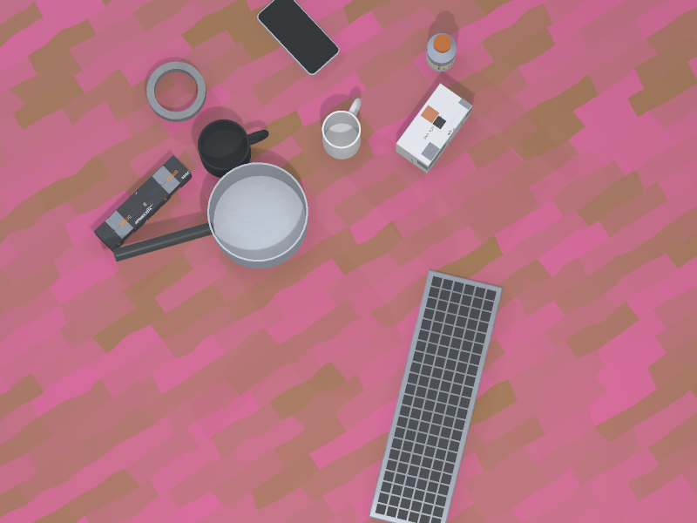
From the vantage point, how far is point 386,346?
4.603 meters

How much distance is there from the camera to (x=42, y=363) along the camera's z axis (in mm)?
4601

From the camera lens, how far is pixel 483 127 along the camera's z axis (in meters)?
4.662

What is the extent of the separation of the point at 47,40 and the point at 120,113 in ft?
0.601

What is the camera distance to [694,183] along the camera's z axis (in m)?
4.645

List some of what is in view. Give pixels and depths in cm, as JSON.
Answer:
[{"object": "box", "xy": [143, 204], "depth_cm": 460.6}]

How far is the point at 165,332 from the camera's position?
4.609 m

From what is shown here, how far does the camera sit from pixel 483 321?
4595mm

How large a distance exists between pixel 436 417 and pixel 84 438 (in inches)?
23.52

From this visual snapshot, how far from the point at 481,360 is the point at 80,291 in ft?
2.282

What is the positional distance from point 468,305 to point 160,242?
0.535 m

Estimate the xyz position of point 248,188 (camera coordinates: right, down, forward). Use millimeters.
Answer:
(-172, -125, 4643)

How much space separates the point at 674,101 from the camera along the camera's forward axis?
466.8 cm

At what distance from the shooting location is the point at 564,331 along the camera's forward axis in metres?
4.606

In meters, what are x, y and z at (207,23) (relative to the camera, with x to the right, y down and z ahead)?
(-0.245, -0.415, 4.694)
